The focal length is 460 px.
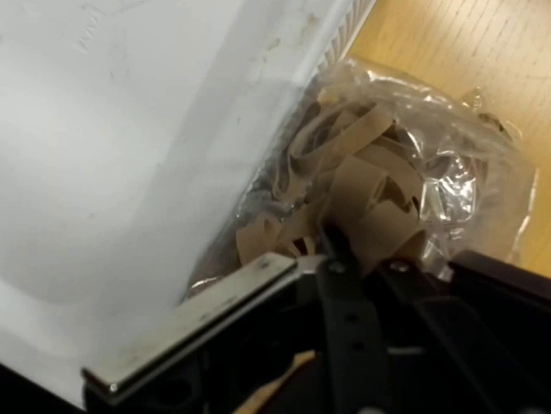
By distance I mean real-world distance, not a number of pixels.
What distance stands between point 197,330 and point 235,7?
0.535 feet

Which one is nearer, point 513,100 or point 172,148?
point 172,148

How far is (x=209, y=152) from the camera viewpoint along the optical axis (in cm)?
21.9

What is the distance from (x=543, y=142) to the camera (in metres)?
0.352

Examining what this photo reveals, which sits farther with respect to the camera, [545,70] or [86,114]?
[545,70]

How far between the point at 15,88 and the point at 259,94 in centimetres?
12.4

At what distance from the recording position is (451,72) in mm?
349

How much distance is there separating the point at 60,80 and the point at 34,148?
0.122 feet

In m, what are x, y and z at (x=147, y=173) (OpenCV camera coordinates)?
(-0.064, -0.017, 0.227)

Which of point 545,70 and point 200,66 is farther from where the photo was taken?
point 545,70

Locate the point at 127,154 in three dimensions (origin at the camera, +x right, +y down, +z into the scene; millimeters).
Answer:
(-74, -26, 226)

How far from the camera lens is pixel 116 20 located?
217 millimetres

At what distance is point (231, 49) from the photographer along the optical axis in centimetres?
21.2

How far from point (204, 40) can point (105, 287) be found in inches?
5.29

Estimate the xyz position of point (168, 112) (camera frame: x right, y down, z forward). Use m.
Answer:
(-0.052, -0.046, 0.221)

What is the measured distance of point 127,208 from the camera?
23.1cm

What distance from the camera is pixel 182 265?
22.5 cm

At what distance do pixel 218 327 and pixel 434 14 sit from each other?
324mm

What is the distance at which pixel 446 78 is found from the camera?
35.0 cm

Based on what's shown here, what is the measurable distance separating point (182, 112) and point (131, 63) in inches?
1.37

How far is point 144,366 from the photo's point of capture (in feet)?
0.297
